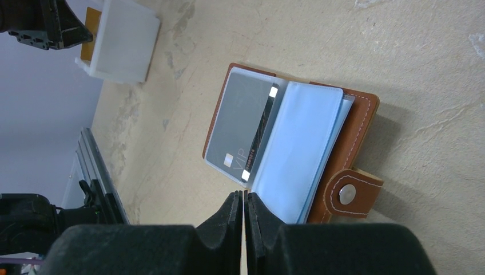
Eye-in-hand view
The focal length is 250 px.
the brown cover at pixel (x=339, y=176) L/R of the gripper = right
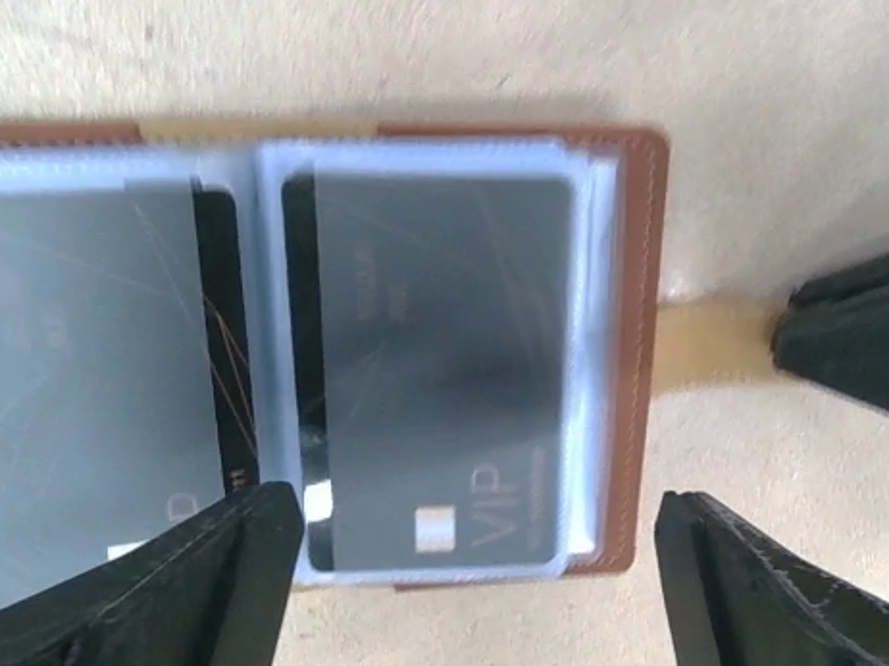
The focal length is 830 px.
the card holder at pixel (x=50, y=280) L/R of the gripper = left
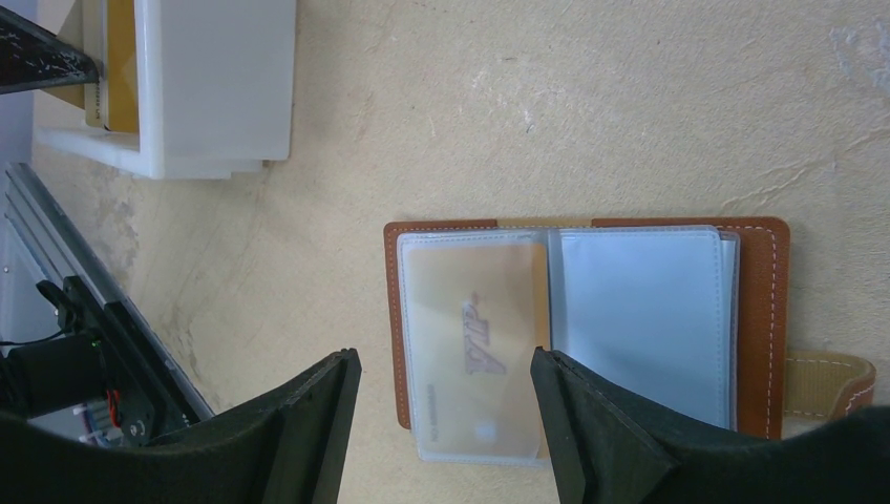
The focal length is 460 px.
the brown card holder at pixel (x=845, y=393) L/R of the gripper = right
